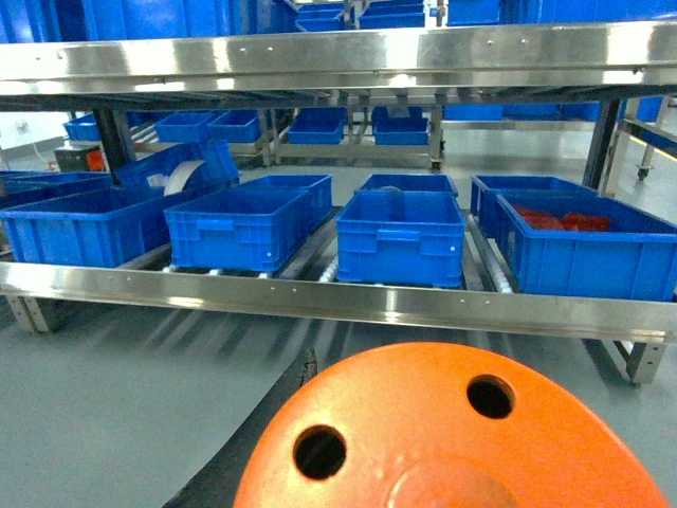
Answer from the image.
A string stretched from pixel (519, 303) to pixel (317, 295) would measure 0.491m.
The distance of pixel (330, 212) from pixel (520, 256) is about 1.047m.
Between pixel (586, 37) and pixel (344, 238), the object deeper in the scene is pixel (344, 238).
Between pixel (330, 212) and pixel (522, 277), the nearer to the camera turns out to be pixel (522, 277).
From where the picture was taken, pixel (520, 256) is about 1.026m away.
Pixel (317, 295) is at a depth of 1.083m.
